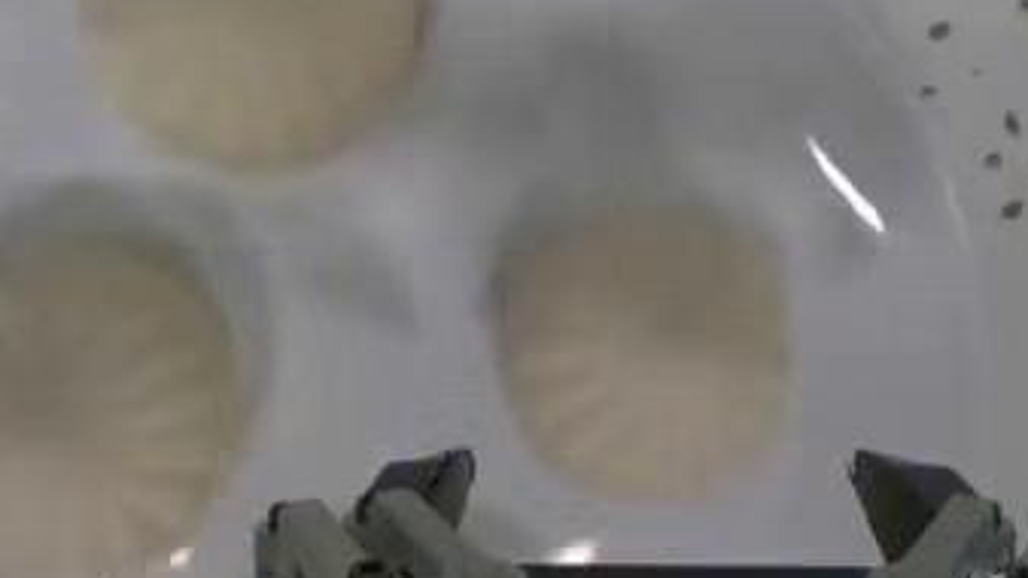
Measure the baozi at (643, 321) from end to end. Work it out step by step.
Actual span ≈ 8.6 cm
Edge pixels: (643, 196), (643, 497)
Apparent span = 497 - 196 = 301 px
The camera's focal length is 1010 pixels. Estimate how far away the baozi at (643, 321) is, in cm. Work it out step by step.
Distance from the camera = focal length × actual span / apparent span = 1010 × 8.6 / 301 = 28.9 cm
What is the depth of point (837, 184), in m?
0.30
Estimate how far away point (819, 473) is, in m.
0.30
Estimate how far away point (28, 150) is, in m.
0.24
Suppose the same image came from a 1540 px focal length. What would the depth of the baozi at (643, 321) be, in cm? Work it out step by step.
Distance from the camera = focal length × actual span / apparent span = 1540 × 8.6 / 301 = 44.0 cm
